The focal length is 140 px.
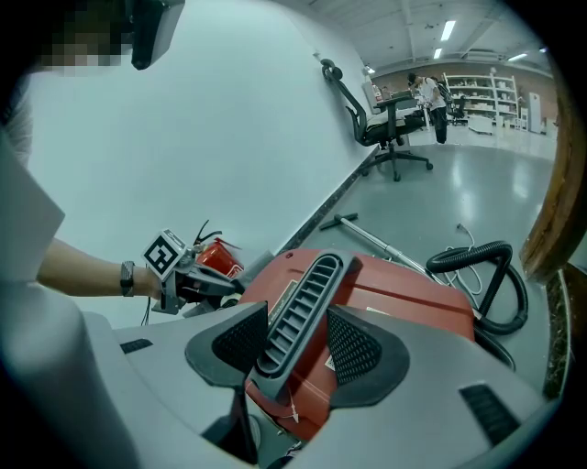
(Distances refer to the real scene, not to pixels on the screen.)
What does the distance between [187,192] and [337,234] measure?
78.4 centimetres

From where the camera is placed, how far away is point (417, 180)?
84.2 centimetres

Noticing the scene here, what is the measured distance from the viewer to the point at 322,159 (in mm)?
924

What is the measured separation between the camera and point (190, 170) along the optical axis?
0.44 meters

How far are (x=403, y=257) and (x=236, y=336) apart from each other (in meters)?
0.60

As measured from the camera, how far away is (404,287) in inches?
4.05

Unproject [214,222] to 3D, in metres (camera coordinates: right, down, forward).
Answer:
(-0.347, -0.058, 0.539)

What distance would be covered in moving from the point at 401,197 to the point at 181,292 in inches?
46.71

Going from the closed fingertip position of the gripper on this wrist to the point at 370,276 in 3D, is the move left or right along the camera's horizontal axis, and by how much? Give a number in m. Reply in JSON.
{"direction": "right", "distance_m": 0.085}

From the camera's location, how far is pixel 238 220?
2.002 ft

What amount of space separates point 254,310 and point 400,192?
45.57 inches

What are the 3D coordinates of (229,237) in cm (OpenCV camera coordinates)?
(-30.0, 0.9, 59.6)

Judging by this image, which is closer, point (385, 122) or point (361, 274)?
point (361, 274)

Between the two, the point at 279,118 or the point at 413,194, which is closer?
the point at 279,118

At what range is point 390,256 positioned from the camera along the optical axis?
0.54 meters

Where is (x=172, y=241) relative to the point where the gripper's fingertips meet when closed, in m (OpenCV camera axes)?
(-0.217, -0.043, 0.097)

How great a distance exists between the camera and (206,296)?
241 millimetres

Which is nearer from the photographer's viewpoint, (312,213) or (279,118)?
(279,118)

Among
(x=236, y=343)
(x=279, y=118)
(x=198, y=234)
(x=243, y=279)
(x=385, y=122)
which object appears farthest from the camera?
(x=385, y=122)

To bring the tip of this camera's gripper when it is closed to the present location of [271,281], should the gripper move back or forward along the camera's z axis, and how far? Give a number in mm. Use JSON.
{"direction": "forward", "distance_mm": 43}

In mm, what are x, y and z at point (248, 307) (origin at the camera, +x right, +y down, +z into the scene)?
(-32, 48, 84)

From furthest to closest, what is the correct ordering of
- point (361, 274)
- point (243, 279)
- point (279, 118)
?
point (279, 118) > point (243, 279) > point (361, 274)

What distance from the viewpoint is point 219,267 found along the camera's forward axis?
0.46 meters

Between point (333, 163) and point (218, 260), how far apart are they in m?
1.05

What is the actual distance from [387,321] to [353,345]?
24 millimetres

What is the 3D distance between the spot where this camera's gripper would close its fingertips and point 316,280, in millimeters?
29

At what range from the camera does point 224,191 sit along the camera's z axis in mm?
547
